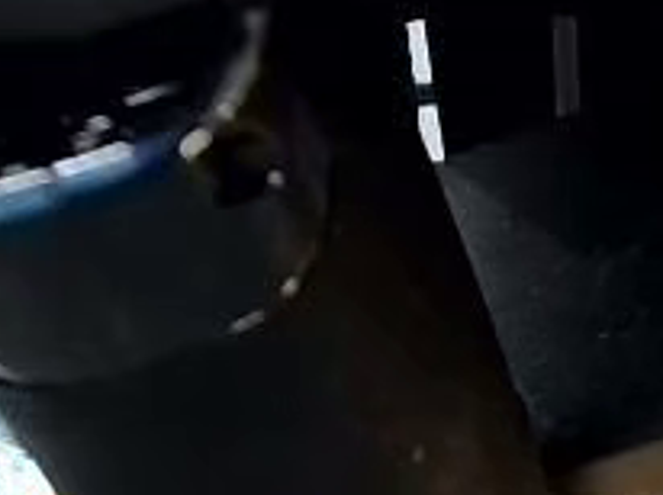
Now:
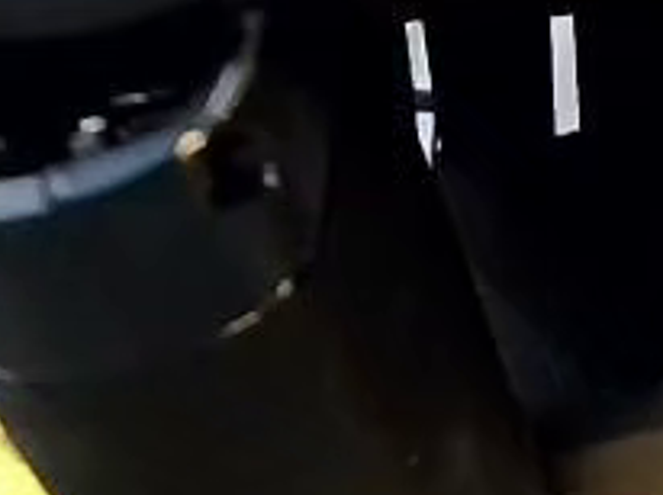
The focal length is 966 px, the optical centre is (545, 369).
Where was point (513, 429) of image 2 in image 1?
on the gripper
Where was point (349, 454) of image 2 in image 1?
on the gripper
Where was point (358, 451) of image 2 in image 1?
on the gripper
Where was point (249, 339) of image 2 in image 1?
on the gripper
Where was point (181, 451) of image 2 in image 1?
on the gripper
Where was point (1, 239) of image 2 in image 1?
on the gripper
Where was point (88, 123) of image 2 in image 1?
on the gripper
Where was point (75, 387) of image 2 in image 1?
on the gripper
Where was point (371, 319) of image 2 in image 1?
on the gripper
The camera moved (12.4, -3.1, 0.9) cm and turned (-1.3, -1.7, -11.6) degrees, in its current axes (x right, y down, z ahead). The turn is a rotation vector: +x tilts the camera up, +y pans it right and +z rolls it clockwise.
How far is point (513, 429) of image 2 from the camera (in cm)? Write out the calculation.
Same point in image 1: it moves with the camera, so can't triangulate
Depth ≈ 8.0 cm
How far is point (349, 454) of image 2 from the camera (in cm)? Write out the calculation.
Same point in image 1: it moves with the camera, so can't triangulate
Depth ≈ 6.6 cm
